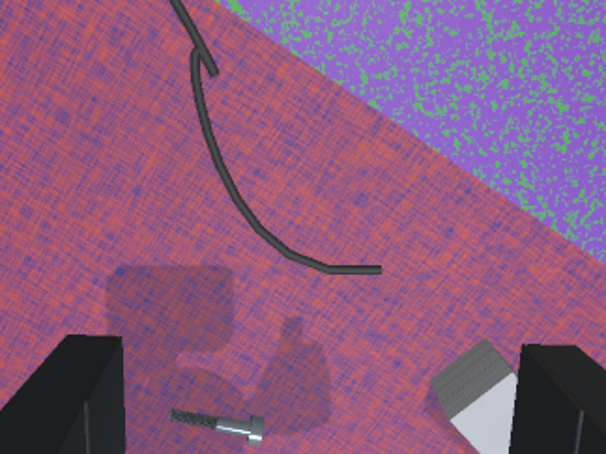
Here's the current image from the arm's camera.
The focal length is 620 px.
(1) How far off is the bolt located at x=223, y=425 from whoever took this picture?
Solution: 41.3 cm.
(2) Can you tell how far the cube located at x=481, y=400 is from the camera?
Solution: 38.0 cm.
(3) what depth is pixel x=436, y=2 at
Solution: 36.3 cm.
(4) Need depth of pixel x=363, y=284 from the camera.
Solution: 40.7 cm.
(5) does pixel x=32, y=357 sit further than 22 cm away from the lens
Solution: Yes.
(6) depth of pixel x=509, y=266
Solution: 40.9 cm.
